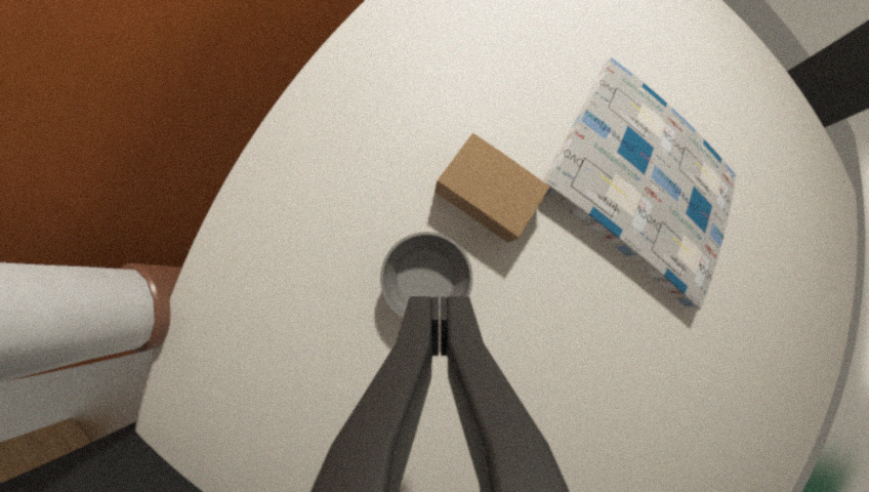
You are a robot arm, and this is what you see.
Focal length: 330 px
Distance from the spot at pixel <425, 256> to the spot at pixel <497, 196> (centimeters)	7 cm
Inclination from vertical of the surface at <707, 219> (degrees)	90 degrees
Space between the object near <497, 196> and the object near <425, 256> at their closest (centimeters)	3 cm
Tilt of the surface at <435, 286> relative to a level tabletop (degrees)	0 degrees
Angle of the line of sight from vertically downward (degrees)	6 degrees
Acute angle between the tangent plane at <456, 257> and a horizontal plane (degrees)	70 degrees
